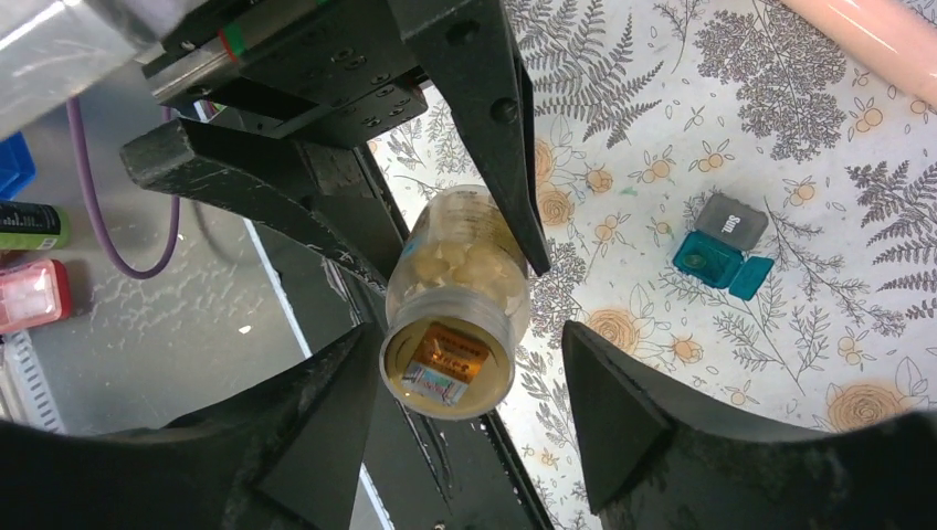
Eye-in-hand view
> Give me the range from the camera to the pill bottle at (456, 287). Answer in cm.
Depth: 14.1 centimetres.
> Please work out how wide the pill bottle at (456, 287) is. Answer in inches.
Around 1.9 inches, I'd say.
